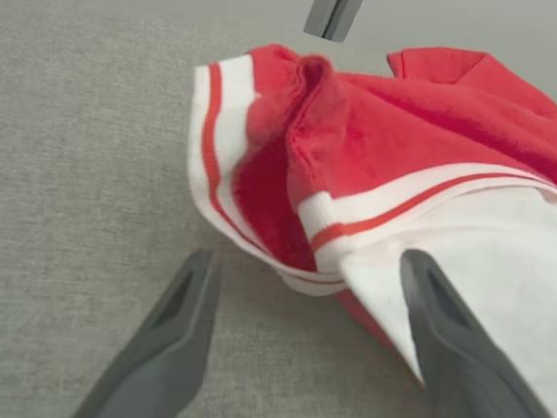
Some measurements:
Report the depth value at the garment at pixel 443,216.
16.0 centimetres
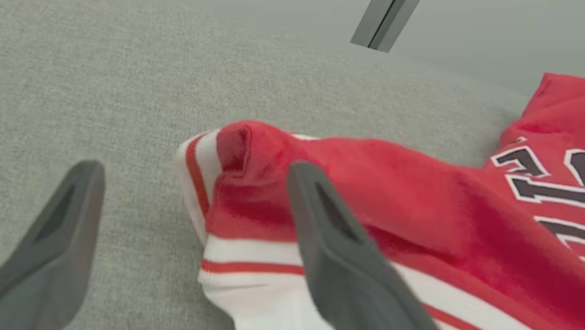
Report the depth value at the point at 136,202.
19.1 centimetres
